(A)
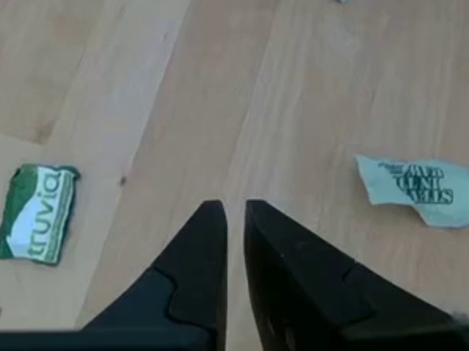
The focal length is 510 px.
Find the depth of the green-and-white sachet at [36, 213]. 23.8 centimetres.
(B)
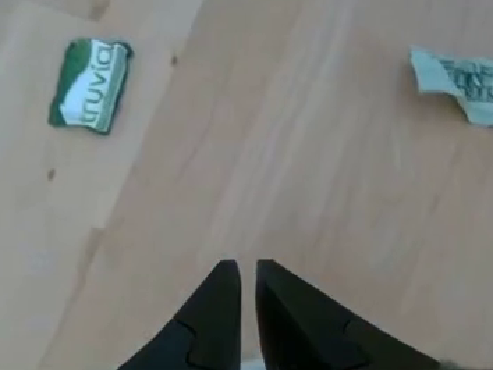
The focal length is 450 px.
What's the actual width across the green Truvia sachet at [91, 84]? 3.3 centimetres.
